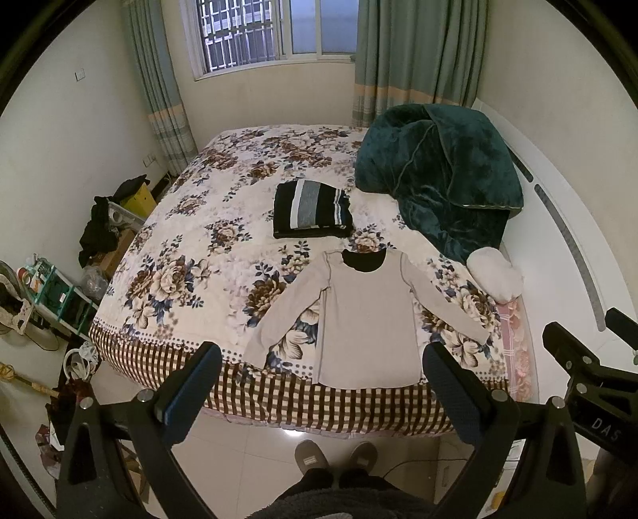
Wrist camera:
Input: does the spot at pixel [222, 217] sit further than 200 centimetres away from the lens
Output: no
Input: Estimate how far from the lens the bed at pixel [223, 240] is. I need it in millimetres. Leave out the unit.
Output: 925
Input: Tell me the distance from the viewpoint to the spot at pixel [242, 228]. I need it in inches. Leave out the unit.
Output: 37.7
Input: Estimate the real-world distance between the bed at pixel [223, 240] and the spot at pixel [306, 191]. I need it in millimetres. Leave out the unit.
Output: 379
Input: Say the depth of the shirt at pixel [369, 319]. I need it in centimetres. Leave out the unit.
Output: 72.3
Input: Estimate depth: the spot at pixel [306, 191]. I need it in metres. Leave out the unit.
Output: 0.897
